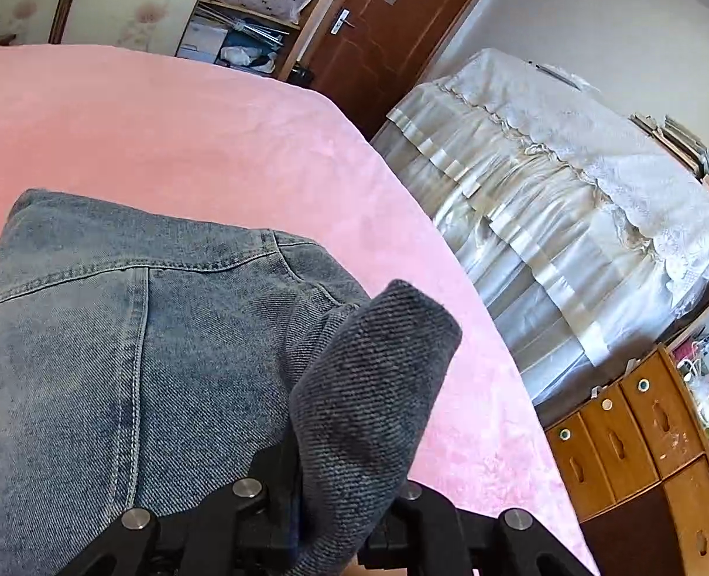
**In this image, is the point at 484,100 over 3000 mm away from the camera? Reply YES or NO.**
NO

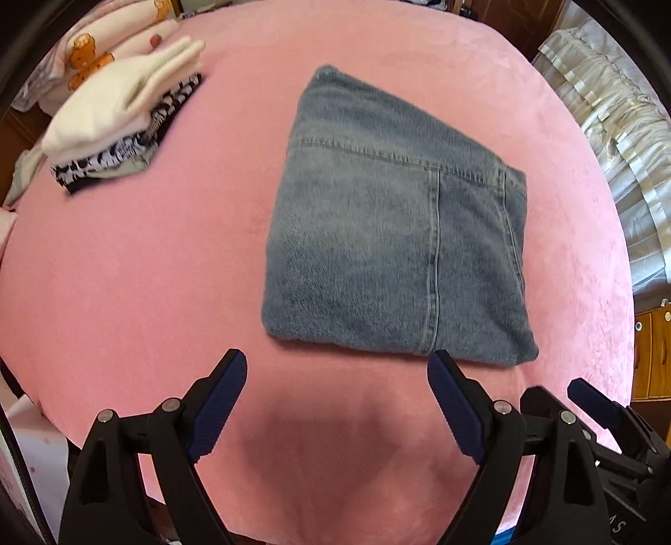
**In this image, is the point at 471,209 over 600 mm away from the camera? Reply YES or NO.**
NO

